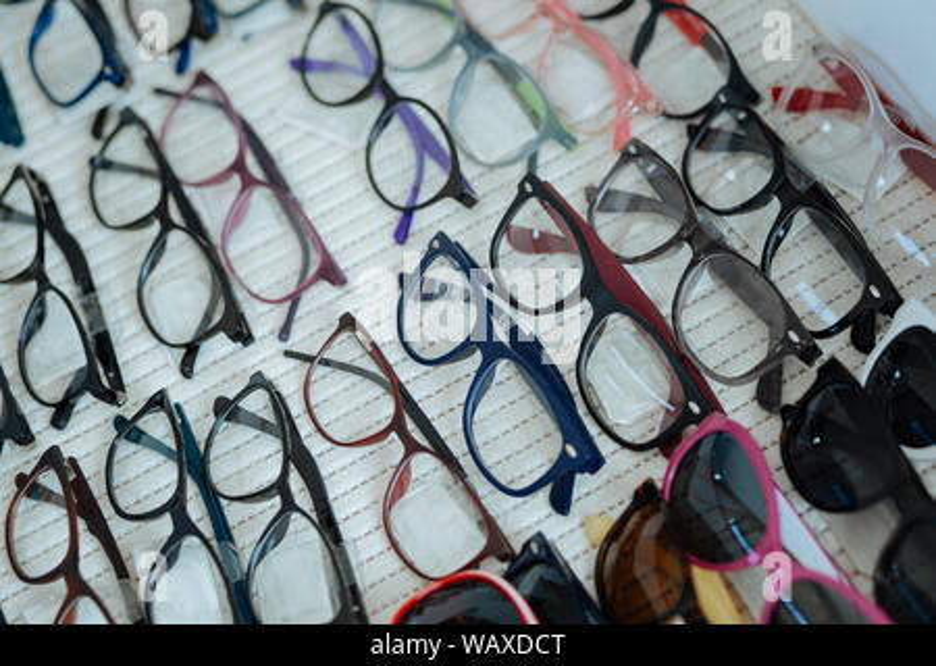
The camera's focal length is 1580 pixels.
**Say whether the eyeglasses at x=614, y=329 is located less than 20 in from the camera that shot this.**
No

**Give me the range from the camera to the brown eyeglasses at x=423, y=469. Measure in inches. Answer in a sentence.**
That's 29.1 in.

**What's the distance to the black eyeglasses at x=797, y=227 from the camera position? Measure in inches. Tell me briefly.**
29.8 in, roughly.

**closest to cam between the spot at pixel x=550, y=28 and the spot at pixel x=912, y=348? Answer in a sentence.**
The spot at pixel x=912, y=348 is in front.

